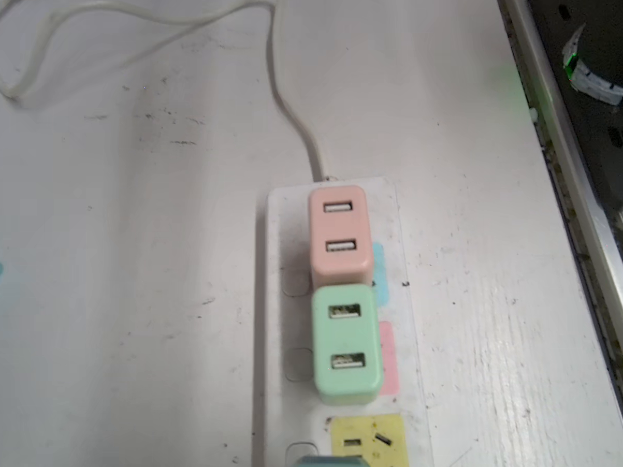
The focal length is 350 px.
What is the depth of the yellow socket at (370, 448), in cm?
16.1
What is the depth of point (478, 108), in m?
0.255
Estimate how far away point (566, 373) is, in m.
0.191
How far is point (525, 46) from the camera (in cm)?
27.0
